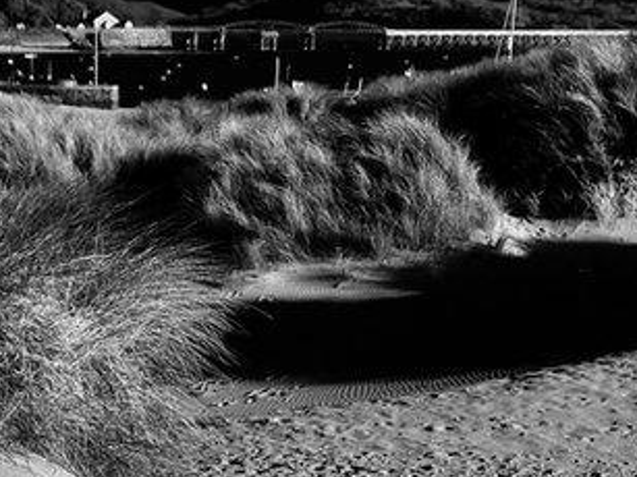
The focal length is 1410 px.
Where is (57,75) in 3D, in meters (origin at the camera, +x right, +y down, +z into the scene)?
(-7.99, -5.00, 42.85)

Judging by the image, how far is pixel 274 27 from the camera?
6647 centimetres

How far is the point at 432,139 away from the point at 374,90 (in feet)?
15.6

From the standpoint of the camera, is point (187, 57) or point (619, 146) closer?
point (619, 146)

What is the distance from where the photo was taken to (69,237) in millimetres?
7828

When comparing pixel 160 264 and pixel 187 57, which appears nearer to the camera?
pixel 160 264

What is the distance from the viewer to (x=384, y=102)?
56.5ft

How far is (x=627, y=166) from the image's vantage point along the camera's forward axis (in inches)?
564

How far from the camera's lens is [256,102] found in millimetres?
21958

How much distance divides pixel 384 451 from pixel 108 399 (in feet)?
6.22

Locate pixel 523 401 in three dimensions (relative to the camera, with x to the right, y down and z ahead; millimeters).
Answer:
(1299, 1052, 9347)

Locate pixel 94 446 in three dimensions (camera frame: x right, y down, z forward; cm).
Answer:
(-103, 96, 645)

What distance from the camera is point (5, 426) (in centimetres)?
580

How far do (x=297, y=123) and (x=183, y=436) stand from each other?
9406 millimetres

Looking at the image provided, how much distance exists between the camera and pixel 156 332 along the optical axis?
25.4 ft

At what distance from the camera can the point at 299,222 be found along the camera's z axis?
1350cm

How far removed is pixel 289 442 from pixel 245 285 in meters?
4.64

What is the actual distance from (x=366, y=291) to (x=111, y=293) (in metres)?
5.30

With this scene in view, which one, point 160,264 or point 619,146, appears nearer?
point 160,264

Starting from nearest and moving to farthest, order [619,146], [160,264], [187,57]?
[160,264] → [619,146] → [187,57]

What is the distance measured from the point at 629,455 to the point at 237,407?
249cm

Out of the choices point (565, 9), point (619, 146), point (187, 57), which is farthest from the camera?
point (565, 9)

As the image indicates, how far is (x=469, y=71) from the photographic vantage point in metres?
17.3
